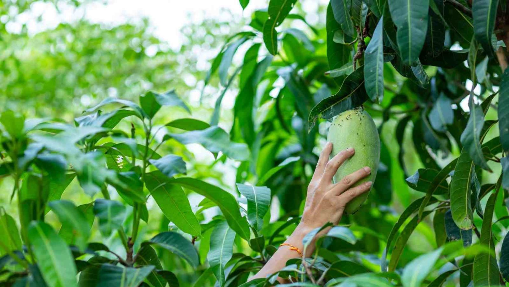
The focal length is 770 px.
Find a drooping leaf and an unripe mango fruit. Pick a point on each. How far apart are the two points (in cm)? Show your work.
Drooping leaf: pixel (487, 259), depth ≈ 122.3 cm
Unripe mango fruit: pixel (363, 145), depth ≈ 122.8 cm
Offset across the image ≈ 26.6 cm
Depth offset = 122.8 − 122.3 = 0.5 cm
Straight-line distance = √(offset across the image² + depth offset²) = √(26.6² + 0.5²) = 26.6 cm
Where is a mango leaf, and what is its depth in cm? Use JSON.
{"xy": [464, 186], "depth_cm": 121.2}
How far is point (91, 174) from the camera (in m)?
0.972
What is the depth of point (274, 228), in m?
1.745
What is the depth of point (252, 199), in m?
1.352
